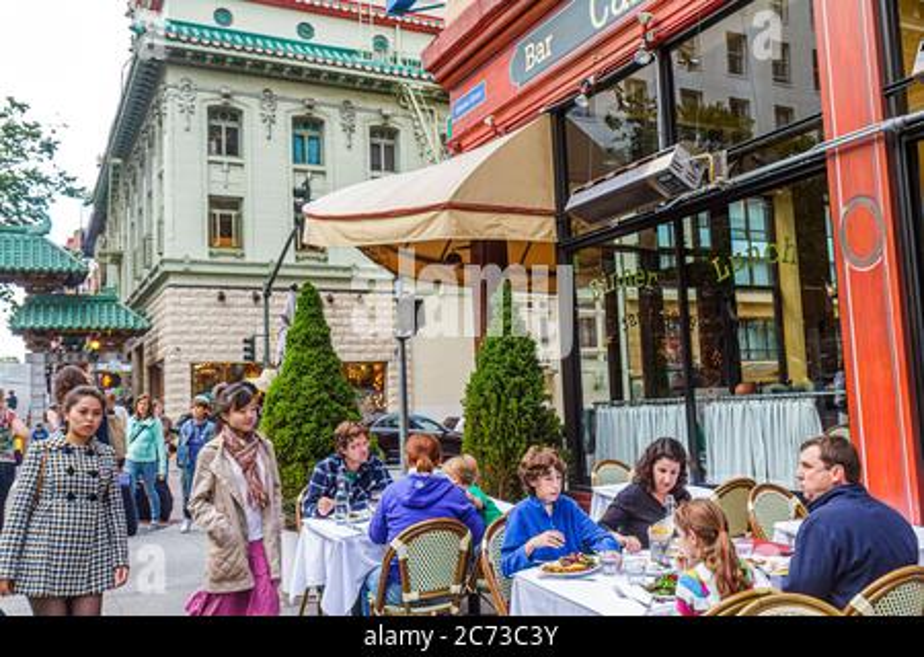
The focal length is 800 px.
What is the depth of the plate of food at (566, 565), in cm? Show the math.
Endpoints: (540, 570), (598, 563)
Actual size ≈ 28.3 cm
Size in the image = √((598 − 540)² + (570 − 563)²) = 58 px
Depth = focal length × actual size / size in the image = 800 × 28.3 / 58 = 390.3 cm
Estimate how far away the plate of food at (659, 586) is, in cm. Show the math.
Endpoints: (644, 586), (676, 586)
Actual size ≈ 13.3 cm
Size in the image = 676 − 644 = 32 px
Depth = focal length × actual size / size in the image = 800 × 13.3 / 32 = 332.5 cm
